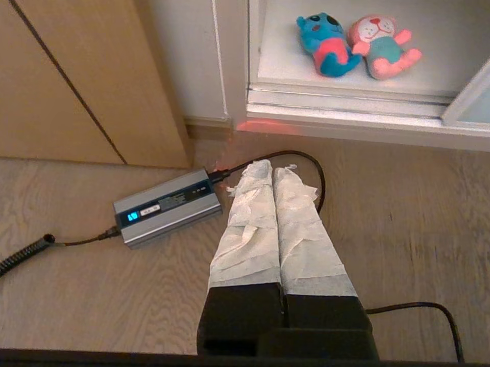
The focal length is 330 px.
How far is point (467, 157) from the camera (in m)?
0.811
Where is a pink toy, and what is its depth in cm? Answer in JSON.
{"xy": [376, 41], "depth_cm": 77.8}
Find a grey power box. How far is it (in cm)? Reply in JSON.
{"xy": [178, 203], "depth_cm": 73.0}
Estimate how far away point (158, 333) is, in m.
0.666
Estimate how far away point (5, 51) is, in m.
0.497
